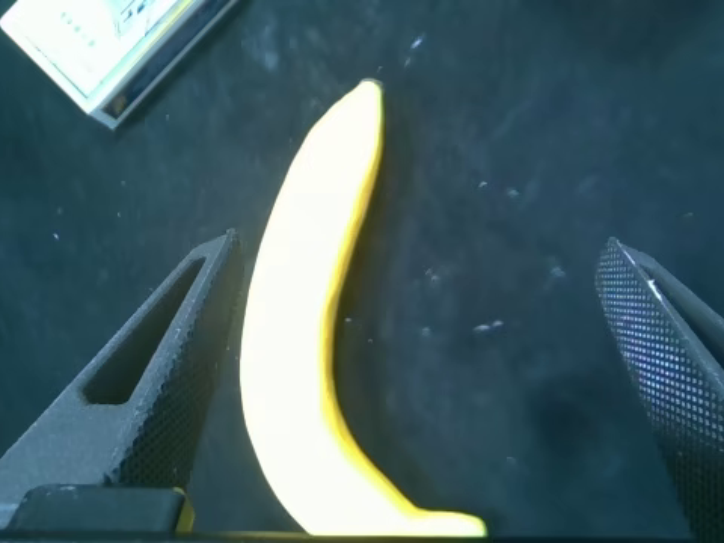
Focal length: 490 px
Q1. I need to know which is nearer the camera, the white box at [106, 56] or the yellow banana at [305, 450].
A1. The yellow banana.

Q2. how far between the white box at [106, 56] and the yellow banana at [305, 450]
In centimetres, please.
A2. 18.0 centimetres.

